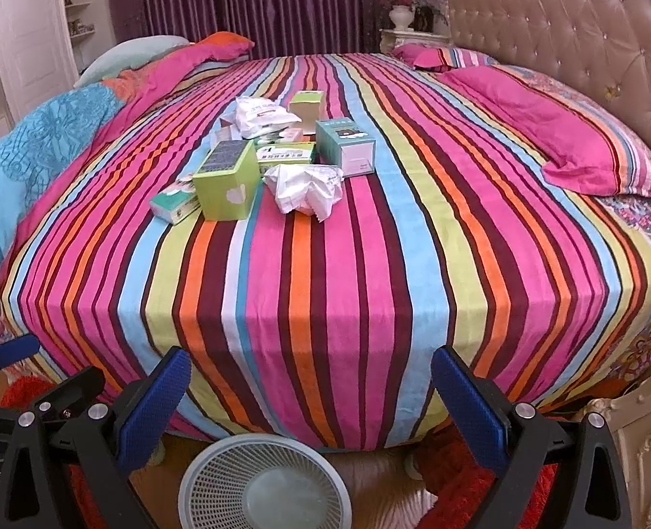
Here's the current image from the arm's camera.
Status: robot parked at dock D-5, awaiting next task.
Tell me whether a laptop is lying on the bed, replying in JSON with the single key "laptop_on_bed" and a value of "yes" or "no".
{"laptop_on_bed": "no"}
between the spot at pixel column 155, row 441 and the point seen at column 175, row 205 which is further from camera
point seen at column 175, row 205
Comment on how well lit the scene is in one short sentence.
The scene is brightly lit enough to see the bed and the items on it clearly.
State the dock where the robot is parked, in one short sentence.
The robot is parked at dock D-5.
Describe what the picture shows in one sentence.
A gripper with blue pads faces a bed with a colourful striped cover, on which small boxes and crumpled white items are grouped, with a white basket on the floor in front.
So how far away from us is the teal box seen at column 347, row 148 in this picture (m)? Number only.
0.309
How much distance separates the camera from the green carton seen at column 225, row 186 (m)? Number only.
0.265
